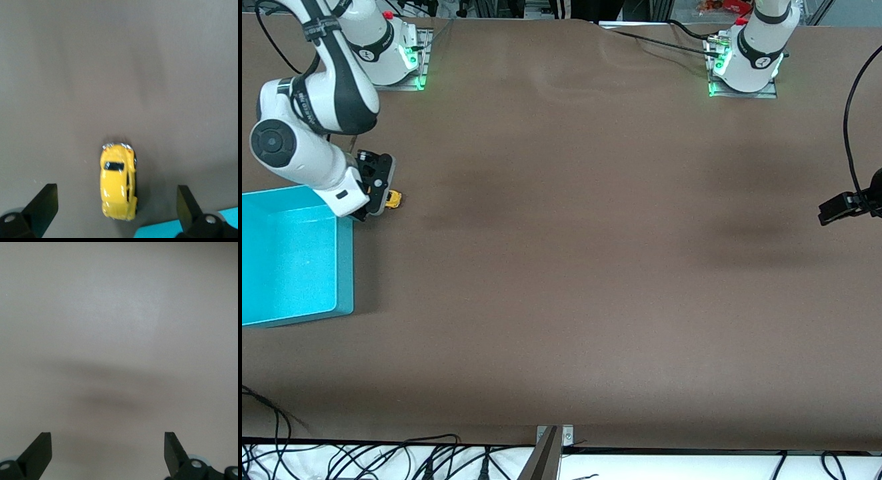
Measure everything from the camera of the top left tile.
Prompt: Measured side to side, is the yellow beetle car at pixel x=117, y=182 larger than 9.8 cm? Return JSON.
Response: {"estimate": false}

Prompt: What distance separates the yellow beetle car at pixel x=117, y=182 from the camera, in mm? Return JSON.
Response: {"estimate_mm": 255}

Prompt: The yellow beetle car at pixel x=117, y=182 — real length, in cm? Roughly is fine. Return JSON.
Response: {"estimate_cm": 10}

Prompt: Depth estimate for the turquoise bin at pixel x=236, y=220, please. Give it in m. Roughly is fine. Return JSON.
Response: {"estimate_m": 0.24}

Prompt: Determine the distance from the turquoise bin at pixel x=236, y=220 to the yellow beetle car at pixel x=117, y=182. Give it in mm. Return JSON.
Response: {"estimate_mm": 150}

